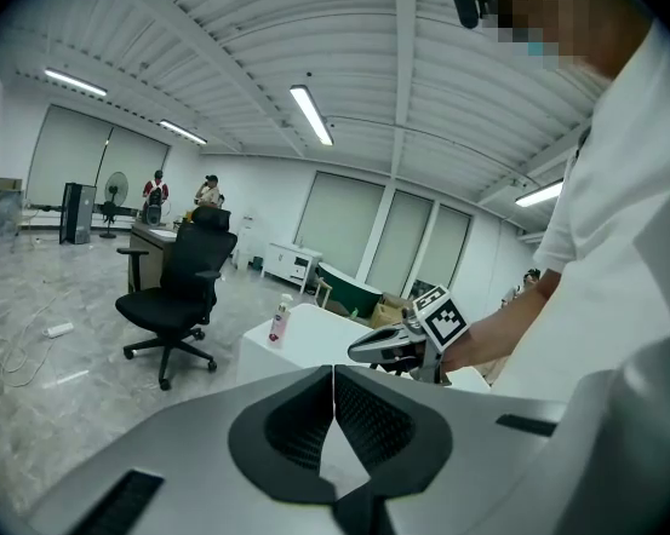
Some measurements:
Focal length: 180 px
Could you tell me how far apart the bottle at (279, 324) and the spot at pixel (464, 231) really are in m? 3.83m
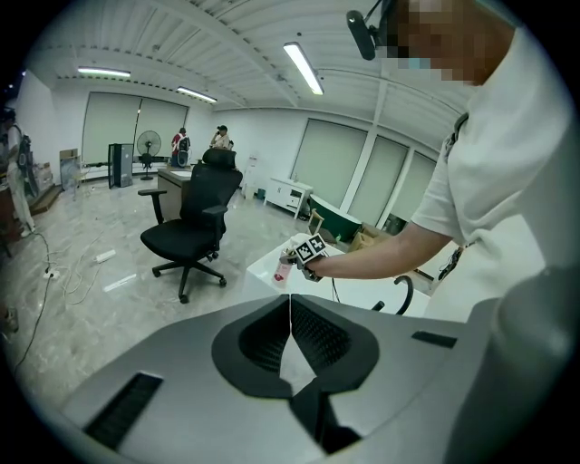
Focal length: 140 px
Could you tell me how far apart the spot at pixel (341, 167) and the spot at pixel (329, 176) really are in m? 0.36m
